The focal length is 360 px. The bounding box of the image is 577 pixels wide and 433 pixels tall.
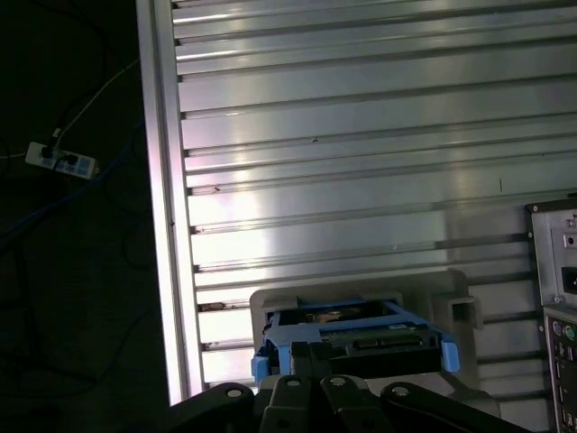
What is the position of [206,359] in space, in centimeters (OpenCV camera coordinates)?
(-8.3, 14.0, 36.3)

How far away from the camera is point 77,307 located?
1.187 metres

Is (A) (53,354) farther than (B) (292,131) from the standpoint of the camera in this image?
Yes

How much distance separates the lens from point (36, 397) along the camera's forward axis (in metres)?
1.184

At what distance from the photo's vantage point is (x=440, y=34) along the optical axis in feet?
1.217

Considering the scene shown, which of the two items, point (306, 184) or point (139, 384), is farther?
point (139, 384)

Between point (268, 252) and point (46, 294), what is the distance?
116.0cm

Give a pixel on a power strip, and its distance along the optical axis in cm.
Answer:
[64,159], 119.3 cm

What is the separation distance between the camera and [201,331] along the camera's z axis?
365mm

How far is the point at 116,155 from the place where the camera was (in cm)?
120.6

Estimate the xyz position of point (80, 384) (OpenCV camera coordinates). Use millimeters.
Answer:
(-689, 545, 1181)

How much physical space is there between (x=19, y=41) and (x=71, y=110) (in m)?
0.312

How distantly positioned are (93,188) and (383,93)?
112.4 centimetres

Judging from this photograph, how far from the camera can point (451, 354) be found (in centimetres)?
19.9

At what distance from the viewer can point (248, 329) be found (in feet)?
1.193

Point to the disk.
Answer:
[379,338]

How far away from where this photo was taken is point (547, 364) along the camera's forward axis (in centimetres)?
35.4

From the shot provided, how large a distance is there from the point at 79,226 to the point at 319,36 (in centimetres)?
112.3
